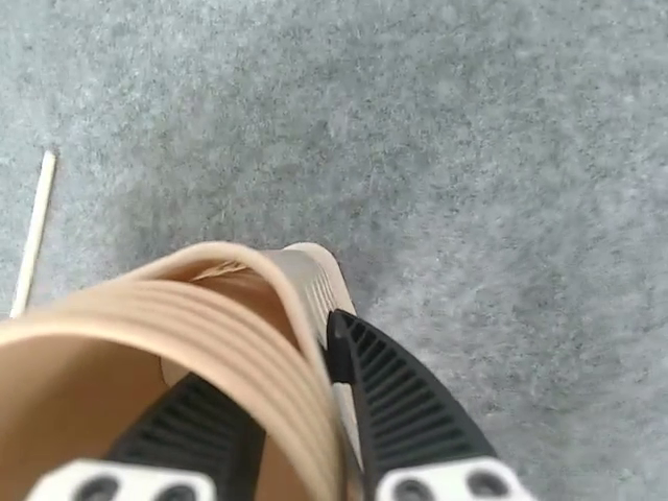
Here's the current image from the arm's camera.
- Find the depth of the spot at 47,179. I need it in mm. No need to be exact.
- Seen from the camera, the spot at 47,179 lies at a depth of 280mm.
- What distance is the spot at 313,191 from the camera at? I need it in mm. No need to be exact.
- Seen from the camera, the spot at 313,191 lies at a depth of 251mm.
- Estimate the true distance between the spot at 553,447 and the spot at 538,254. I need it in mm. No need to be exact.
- The spot at 538,254 lies at a distance from the spot at 553,447 of about 100mm.
